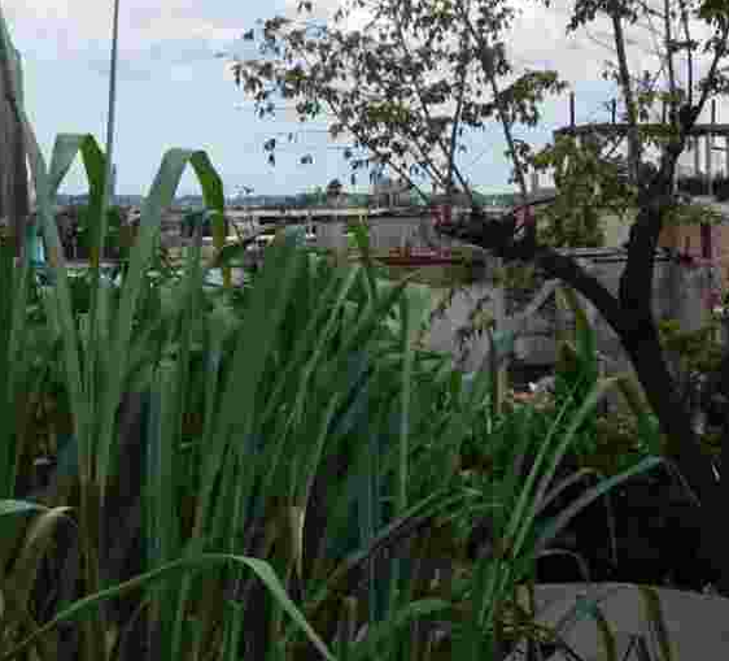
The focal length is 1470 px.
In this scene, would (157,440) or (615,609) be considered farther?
(615,609)

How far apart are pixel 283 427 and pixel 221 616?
0.15m

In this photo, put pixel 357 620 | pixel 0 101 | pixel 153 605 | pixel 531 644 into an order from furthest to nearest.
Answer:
pixel 0 101
pixel 531 644
pixel 357 620
pixel 153 605

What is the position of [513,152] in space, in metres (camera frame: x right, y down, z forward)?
(0.97, -1.16, 9.53)

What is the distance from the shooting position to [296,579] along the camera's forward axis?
1.22 meters

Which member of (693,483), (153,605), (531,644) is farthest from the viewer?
(693,483)

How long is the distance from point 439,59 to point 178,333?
837cm

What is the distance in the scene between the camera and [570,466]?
6.16 metres

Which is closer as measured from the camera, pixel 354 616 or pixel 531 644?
pixel 354 616

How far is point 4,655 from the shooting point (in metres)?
0.92

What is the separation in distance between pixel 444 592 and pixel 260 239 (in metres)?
0.45

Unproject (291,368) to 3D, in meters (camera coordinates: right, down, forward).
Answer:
(-0.06, 0.03, 1.16)

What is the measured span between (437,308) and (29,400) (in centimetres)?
72

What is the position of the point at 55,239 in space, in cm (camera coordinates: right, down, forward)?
(-22, -6, 105)

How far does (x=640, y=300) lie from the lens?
884cm

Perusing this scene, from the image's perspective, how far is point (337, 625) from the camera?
120 centimetres

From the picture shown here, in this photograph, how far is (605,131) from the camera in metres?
9.58

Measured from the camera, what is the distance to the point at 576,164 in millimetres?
9139

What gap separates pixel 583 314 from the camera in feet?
4.98

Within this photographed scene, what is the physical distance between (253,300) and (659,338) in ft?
30.4

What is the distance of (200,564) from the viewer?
91cm

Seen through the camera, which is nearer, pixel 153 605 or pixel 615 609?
pixel 153 605

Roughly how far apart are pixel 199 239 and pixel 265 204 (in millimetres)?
1797
